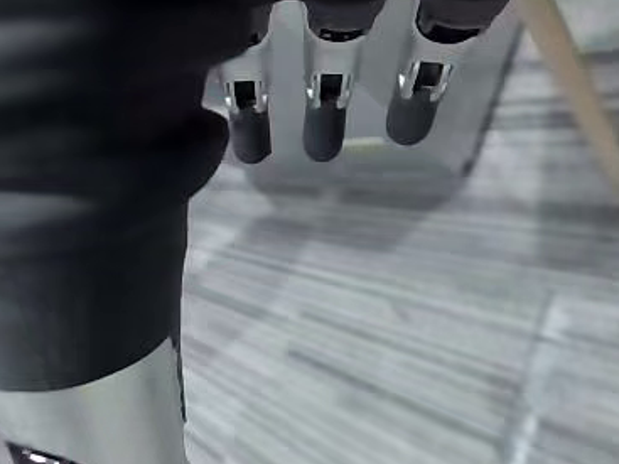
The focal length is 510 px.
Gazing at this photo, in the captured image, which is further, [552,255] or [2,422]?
[552,255]

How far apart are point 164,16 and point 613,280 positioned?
738 millimetres

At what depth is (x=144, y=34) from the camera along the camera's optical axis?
0.05m

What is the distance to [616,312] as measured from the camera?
649 millimetres

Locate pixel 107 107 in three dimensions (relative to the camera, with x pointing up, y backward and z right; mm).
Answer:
(12, -48, -19)

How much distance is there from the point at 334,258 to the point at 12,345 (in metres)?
0.91

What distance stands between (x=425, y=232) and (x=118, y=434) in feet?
2.72

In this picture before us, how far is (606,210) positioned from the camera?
699 mm

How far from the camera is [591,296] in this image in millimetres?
677

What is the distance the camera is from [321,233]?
3.304ft

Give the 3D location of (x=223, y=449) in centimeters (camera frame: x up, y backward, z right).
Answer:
(-43.7, -97.7, -17.2)

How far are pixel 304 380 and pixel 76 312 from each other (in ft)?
2.95

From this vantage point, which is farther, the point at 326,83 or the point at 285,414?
the point at 285,414

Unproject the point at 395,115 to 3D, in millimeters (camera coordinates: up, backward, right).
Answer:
(39, -178, 29)

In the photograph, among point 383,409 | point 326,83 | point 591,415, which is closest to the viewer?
point 326,83

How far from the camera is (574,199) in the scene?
2.400 ft

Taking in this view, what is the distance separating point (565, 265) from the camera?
710mm

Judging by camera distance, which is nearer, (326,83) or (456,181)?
(326,83)

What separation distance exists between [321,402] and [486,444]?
29.0 centimetres

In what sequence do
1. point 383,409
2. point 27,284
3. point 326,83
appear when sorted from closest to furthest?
1. point 27,284
2. point 326,83
3. point 383,409

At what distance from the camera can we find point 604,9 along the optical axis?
797 mm

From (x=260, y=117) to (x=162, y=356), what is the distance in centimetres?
9.2

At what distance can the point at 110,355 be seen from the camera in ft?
0.21
